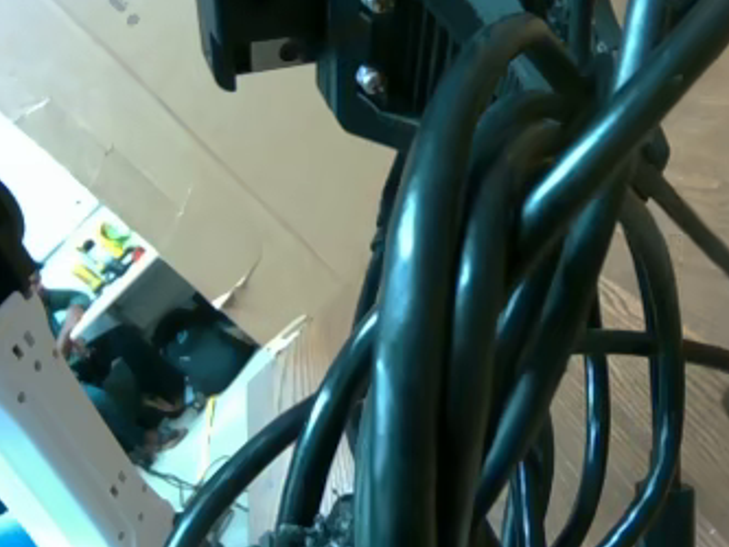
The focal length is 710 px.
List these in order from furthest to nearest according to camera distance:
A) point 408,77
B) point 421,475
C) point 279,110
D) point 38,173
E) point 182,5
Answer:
1. point 38,173
2. point 279,110
3. point 182,5
4. point 408,77
5. point 421,475

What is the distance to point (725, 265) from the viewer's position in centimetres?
48.0

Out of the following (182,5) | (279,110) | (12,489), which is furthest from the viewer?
(279,110)

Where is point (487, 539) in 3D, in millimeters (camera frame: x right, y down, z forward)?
(14, 29, 77)

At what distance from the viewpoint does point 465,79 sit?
0.081 meters

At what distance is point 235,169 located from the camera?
3.173ft

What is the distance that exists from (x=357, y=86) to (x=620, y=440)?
362mm

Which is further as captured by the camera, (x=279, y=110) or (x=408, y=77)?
(x=279, y=110)

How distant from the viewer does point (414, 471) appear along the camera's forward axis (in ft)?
0.205

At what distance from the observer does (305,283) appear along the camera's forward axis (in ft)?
3.383

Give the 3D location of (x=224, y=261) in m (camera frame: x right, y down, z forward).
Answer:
(-0.190, -0.017, 1.002)

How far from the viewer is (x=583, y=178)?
7.9cm

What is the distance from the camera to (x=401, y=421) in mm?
64

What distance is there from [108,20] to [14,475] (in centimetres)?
65.0

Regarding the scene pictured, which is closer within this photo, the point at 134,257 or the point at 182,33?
the point at 182,33

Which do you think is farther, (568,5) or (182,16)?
(182,16)

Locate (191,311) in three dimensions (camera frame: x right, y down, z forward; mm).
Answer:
(-881, 198, 3774)

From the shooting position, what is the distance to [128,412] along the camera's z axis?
145.69 inches

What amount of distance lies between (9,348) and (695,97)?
2.100ft

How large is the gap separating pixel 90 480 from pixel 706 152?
54.8cm

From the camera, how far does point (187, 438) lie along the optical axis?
3.703 metres

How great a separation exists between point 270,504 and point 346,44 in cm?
64.3

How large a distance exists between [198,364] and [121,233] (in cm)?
78.8
